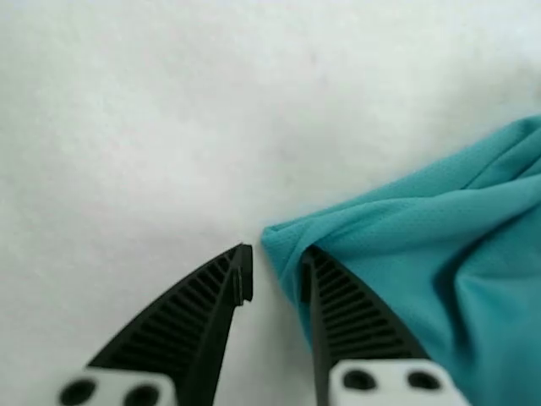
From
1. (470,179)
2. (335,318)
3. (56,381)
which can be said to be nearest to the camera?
(56,381)

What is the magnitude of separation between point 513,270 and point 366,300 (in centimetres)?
6.4

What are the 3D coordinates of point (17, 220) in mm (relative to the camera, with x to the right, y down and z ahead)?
(-94, 7, 142)

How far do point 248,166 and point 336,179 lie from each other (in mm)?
32

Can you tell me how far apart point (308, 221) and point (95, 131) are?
82 millimetres

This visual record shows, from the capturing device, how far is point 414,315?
134 millimetres

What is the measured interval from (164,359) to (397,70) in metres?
0.113

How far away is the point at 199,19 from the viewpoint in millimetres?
130

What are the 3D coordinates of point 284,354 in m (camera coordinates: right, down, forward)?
(0.005, 0.058, 0.147)

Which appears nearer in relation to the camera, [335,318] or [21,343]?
[335,318]

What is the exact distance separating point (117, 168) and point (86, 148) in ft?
0.042

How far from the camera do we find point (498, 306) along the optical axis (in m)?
0.133

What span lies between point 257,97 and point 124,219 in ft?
0.215

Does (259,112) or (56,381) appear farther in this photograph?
(259,112)

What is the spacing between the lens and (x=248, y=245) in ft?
0.430

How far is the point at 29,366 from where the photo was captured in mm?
151

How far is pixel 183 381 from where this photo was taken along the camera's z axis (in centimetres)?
7.8

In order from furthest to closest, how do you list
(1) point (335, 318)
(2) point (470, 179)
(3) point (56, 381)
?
(2) point (470, 179) → (1) point (335, 318) → (3) point (56, 381)

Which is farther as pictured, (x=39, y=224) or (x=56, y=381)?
(x=39, y=224)

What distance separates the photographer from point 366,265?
0.135 meters

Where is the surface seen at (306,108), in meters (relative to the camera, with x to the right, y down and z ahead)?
(0.013, -0.033, 0.133)

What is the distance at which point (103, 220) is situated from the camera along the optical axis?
14.1cm

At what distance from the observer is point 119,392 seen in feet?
0.230
